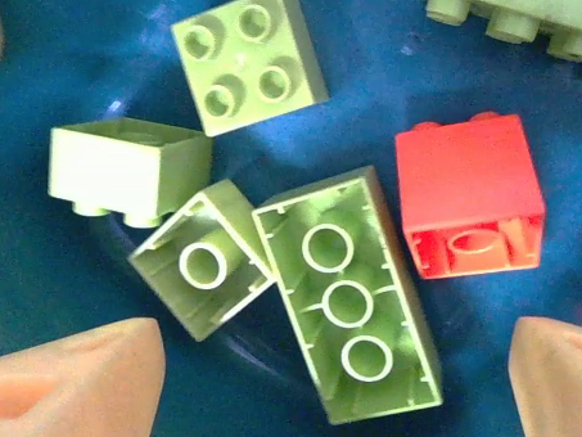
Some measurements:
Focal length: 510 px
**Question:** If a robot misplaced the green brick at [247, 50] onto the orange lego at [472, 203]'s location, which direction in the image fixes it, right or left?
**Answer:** left

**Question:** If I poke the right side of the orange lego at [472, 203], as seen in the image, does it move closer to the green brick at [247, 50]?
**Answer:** yes

